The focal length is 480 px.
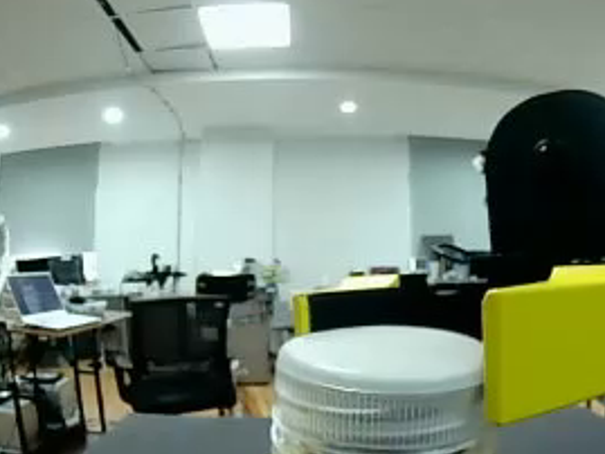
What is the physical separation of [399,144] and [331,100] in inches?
39.67

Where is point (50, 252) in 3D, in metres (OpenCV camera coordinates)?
(-2.550, 0.205, 4.332)

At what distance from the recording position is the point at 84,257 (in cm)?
427.9

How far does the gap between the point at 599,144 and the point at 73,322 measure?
1994mm

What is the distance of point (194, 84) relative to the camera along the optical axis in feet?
10.789

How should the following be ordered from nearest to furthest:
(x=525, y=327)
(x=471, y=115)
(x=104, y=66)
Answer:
(x=525, y=327), (x=104, y=66), (x=471, y=115)

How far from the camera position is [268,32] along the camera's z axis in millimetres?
2667

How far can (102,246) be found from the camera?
4324 millimetres

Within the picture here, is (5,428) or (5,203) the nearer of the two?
(5,428)

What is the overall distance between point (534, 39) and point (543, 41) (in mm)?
75

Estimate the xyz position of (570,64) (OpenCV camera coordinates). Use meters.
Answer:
(1.875, -1.231, 2.912)

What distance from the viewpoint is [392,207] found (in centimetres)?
432.4

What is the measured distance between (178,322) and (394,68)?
2386 millimetres

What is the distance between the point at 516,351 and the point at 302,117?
4093 mm

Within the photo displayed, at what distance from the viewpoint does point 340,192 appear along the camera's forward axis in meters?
4.336

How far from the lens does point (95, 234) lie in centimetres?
434.5

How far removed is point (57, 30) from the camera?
2.483 m

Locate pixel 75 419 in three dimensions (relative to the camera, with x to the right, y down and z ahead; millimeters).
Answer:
(-1312, 1032, 2313)

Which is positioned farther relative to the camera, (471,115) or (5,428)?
(471,115)

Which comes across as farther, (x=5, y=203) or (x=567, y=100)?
(x=5, y=203)

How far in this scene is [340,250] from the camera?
4.281m

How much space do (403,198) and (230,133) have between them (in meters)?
1.721

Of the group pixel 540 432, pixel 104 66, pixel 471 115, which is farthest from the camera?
pixel 471 115
